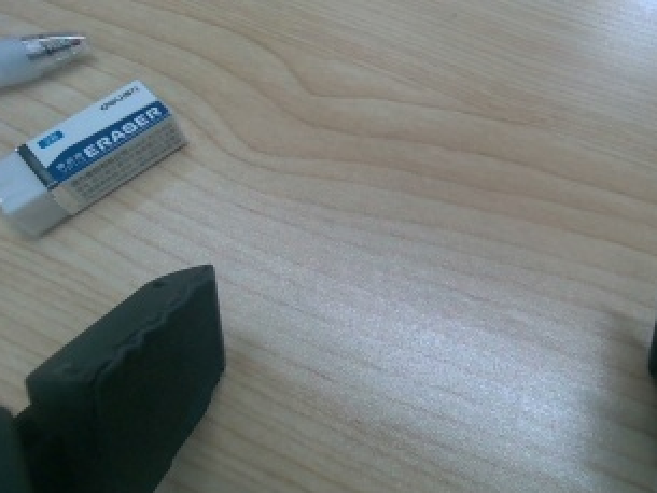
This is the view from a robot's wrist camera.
If you cut the picture in two and binned the half with the white eraser, which half, left or right, did you bin?
Options: right | left
left

Suppose the left side of the image were blacked out. Would the white eraser be hidden?
Options: no | yes
yes

